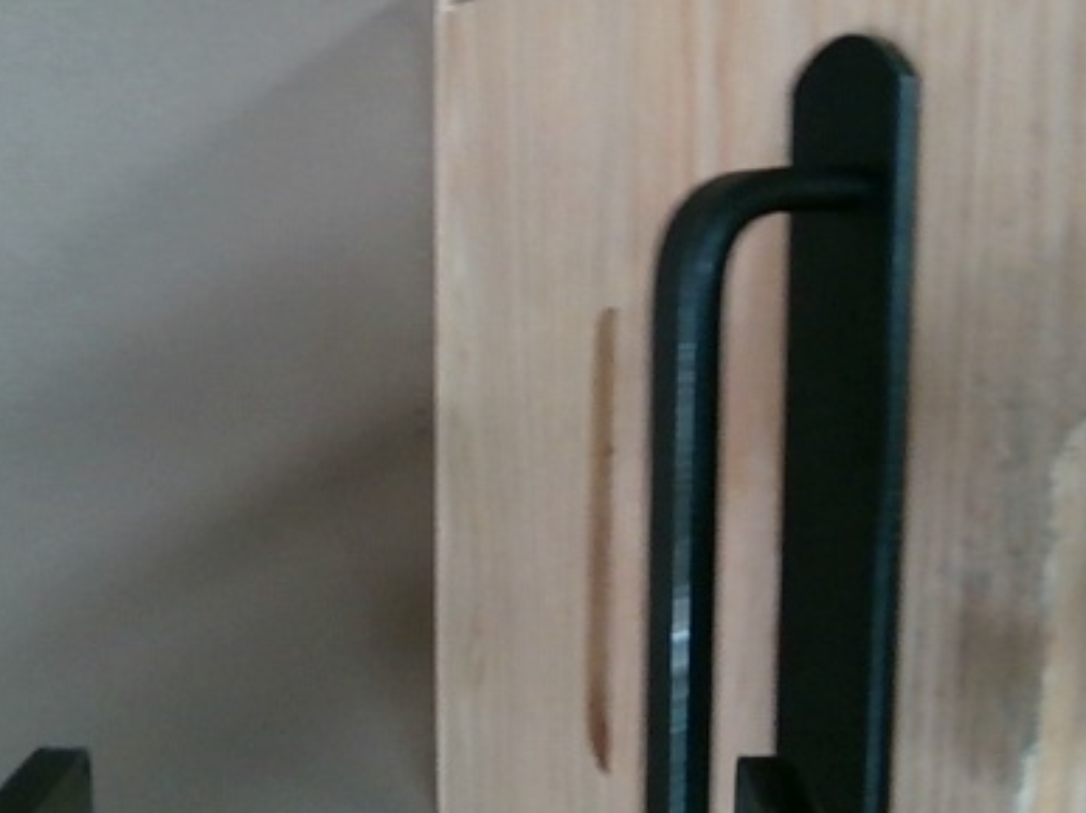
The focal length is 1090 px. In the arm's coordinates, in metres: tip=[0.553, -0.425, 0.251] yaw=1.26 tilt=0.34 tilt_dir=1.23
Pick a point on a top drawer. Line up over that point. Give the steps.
Top drawer: pixel (1042, 99)
Where the gripper would land: (220, 405)
Offset right in the image ~ 0.079 m
Offset up in the image ~ 0.090 m
Image right, in the arm's axes = (cos(yaw), sin(yaw)) = (cos(1.26), sin(1.26)) = (0.306, 0.952)
Image up, in the arm's axes = (-sin(yaw), cos(yaw)) = (-0.952, 0.306)
Move = offset right * image right + offset up * image up = 0.079 * (0.306, 0.952) + 0.090 * (-0.952, 0.306) = (-0.062, 0.103) m
Goal = tip + move = (0.553, -0.425) + (-0.062, 0.103) = (0.491, -0.322) m
Distance to move = sqrt((-0.062)**2 + 0.103**2) = 0.120 m
Lined up before moving (within 0.02 m)? 0.120 >= 0.02, so no
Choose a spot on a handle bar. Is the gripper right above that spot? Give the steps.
Handle bar: pixel (679, 609)
Where the gripper would land: (220, 405)
Offset right in the image ~ 0.043 m
Offset up in the image ~ 0.013 m (measured parallel to the ground, though from here the point appears below the landing spot)
Image right, in the arm's axes = (cos(yaw), sin(yaw)) = (cos(1.26), sin(1.26)) = (0.306, 0.952)
Image up, in the arm's axes = (-sin(yaw), cos(yaw)) = (-0.952, 0.306)
Move = offset right * image right + offset up * image up = 0.043 * (0.306, 0.952) + 0.013 * (-0.952, 0.306) = (0.001, 0.045) m
Goal = tip + move = (0.553, -0.425) + (0.001, 0.045) = (0.554, -0.380) m
Distance to move = sqrt(0.001**2 + 0.045**2) = 0.045 m
Lined up (within 0.02 m)? 0.045 >= 0.02, so no
